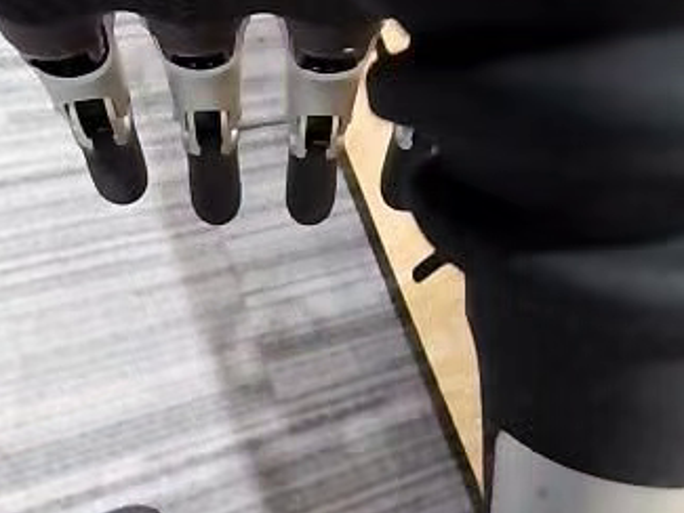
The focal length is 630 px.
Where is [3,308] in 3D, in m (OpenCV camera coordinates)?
(-0.332, 0.049, 0.598)

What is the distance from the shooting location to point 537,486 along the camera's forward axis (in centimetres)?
7.7

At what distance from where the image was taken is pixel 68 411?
22.80 inches

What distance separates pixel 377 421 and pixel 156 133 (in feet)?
1.331

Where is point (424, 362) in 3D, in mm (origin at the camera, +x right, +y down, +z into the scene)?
(95, 124, 739)

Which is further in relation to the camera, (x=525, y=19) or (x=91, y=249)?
(x=91, y=249)

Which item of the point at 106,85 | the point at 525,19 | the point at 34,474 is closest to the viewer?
the point at 525,19

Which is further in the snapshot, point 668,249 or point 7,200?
point 7,200

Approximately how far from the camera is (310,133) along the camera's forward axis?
0.580 feet

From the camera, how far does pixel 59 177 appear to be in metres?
0.674

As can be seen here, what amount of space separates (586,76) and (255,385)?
24.77 inches

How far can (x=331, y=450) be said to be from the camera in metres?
0.657

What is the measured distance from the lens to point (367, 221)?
78.2 centimetres

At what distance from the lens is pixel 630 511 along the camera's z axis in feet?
0.235

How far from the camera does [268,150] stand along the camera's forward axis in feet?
2.543

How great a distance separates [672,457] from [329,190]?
14.4 centimetres

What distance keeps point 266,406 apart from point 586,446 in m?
0.606

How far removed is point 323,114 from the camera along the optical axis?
0.170 meters

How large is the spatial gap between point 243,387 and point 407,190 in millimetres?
596

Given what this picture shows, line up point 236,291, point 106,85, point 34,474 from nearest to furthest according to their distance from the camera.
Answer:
1. point 106,85
2. point 34,474
3. point 236,291

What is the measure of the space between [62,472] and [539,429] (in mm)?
587

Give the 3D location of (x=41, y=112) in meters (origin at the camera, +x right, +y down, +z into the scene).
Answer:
(-0.323, -0.153, 0.694)

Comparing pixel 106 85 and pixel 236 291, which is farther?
pixel 236 291
